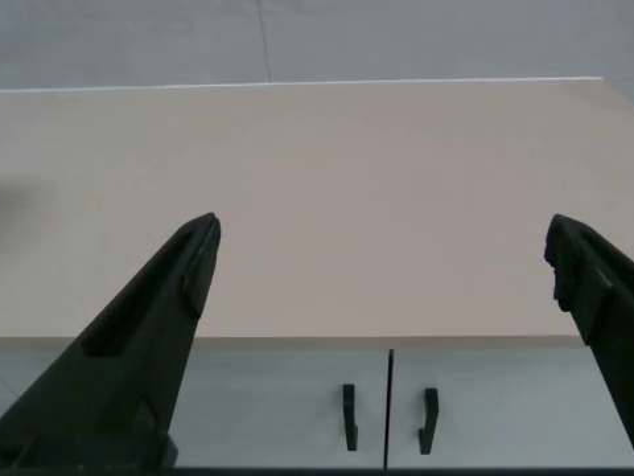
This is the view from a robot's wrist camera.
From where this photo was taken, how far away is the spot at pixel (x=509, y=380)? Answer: roughly 382 mm
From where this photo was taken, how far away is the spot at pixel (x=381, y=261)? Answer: roughly 403 mm
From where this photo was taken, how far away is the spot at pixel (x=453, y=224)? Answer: roughly 432 mm
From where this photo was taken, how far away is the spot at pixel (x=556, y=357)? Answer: roughly 349 mm
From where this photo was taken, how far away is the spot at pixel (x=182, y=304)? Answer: roughly 100 mm
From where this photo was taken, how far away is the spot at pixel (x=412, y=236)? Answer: roughly 423 mm
